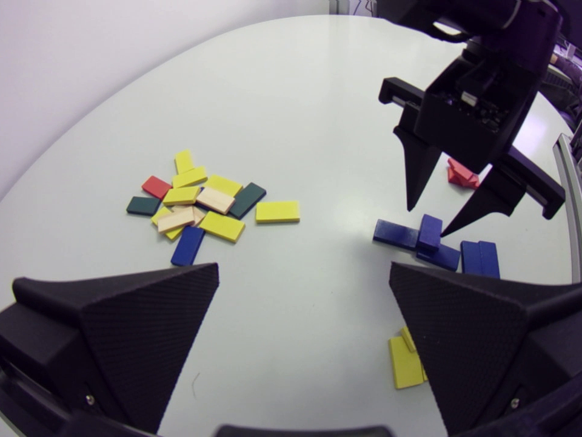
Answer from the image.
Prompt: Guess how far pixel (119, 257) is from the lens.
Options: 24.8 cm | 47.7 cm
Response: 24.8 cm

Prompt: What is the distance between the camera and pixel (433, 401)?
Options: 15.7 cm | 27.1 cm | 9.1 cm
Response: 15.7 cm

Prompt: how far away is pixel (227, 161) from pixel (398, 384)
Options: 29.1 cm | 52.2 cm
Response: 29.1 cm

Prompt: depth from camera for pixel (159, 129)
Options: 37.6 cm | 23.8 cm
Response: 37.6 cm

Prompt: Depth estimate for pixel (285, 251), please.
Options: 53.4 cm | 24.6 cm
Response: 24.6 cm

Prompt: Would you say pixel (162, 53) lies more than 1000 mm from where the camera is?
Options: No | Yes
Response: No

